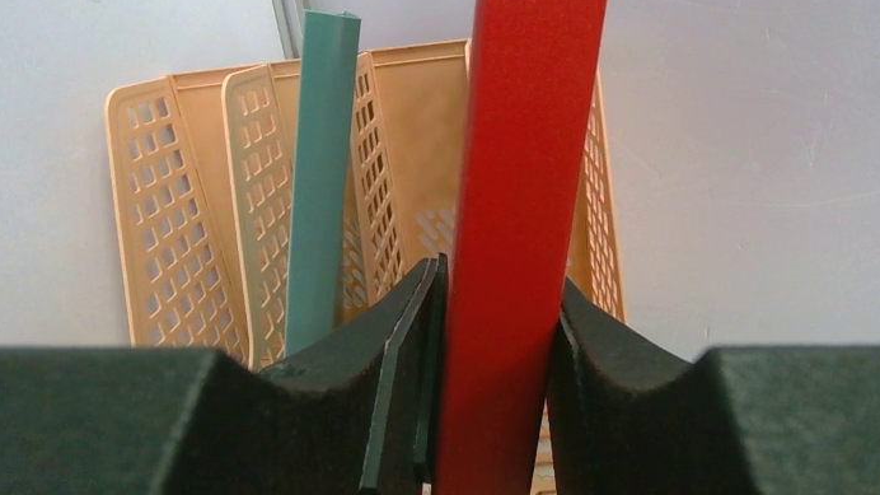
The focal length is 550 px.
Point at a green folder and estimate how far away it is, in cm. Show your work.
Pixel: (331, 29)
Opposite edges: (293, 182), (344, 186)
Apparent span = sqrt((344 - 293)**2 + (186 - 182)**2) = 51 px
True span ~ 1.9 cm
Distance = focal length * true span / apparent span = 550 * 1.9 / 51 = 20.5 cm
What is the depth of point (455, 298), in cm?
9.6
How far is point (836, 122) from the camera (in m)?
0.392
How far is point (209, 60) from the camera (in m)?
0.463
